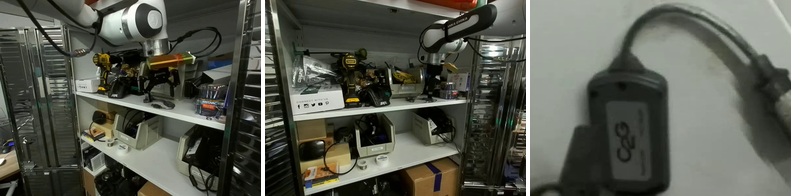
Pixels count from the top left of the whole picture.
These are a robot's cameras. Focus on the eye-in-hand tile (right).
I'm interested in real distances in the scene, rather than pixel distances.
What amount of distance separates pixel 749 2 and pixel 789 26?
0.058 ft

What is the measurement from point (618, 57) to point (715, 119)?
0.157 ft

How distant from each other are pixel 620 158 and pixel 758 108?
0.06m

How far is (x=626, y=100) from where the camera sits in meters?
0.19

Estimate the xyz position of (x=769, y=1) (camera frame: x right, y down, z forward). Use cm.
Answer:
(4.0, -3.6, 18.1)

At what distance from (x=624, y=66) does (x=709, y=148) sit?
5.1 centimetres

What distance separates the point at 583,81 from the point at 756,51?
0.235 ft

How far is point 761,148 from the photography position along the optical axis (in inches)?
8.05

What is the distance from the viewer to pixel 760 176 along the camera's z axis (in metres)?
0.21

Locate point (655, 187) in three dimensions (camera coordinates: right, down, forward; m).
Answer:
(-0.002, 0.037, 0.198)

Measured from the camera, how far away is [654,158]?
0.20 meters

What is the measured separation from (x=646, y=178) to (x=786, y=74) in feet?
0.23

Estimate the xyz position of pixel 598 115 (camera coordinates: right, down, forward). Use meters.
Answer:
(-0.025, 0.007, 0.194)

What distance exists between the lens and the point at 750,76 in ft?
0.64

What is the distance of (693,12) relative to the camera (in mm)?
183

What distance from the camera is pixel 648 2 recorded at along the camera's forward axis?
0.612 feet

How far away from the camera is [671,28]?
191mm

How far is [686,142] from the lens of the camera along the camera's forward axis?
20.8cm
